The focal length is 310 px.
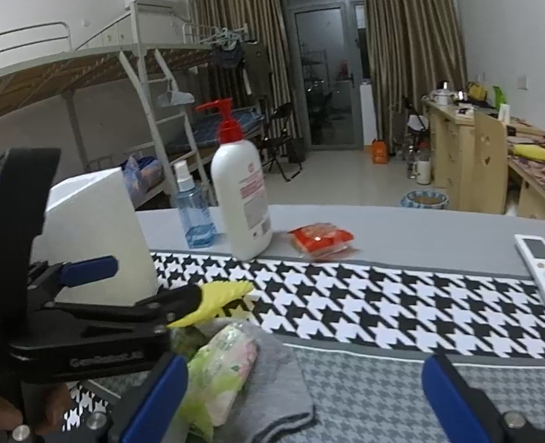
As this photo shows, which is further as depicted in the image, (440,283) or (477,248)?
(477,248)

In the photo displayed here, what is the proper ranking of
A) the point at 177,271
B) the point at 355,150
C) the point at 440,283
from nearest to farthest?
the point at 440,283 < the point at 177,271 < the point at 355,150

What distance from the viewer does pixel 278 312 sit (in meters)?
0.291

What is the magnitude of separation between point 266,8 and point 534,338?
13.364ft

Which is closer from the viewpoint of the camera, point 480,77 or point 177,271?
point 177,271

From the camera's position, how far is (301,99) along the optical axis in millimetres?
3713

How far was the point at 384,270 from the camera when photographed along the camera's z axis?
1.052ft

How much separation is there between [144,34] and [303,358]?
3.846 m

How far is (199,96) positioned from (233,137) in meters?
4.013

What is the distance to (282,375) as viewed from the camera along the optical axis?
8.36 inches

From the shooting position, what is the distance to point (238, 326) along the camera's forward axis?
217 mm

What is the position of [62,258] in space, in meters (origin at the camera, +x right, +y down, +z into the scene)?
(-0.183, 0.023, 0.219)

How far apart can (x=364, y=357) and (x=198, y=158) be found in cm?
216.7

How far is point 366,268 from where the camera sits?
12.93 inches

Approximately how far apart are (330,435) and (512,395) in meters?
0.143

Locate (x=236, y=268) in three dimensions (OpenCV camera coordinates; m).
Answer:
(-0.045, 0.058, 0.377)

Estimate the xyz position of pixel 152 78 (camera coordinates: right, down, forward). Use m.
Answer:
(-1.385, -1.676, 3.068)

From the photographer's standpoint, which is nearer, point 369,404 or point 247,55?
point 369,404

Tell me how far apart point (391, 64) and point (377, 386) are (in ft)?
11.976

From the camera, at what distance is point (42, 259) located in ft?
0.659

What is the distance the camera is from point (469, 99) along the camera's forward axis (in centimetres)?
217.3

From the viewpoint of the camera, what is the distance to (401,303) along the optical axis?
267mm

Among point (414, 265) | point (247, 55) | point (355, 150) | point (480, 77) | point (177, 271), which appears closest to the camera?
point (414, 265)
